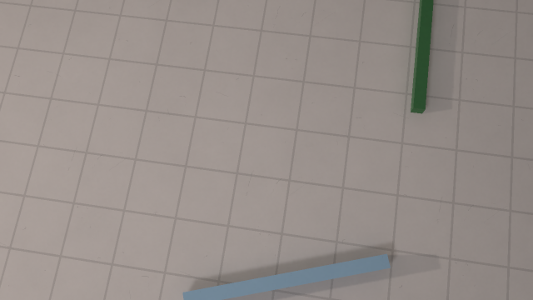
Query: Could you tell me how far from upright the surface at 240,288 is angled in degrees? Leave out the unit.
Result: 90
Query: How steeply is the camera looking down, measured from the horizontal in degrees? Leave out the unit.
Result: 75
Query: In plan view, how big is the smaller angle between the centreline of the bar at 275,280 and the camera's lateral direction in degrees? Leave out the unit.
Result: 10
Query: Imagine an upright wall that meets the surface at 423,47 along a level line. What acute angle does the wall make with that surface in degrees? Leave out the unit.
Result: 90
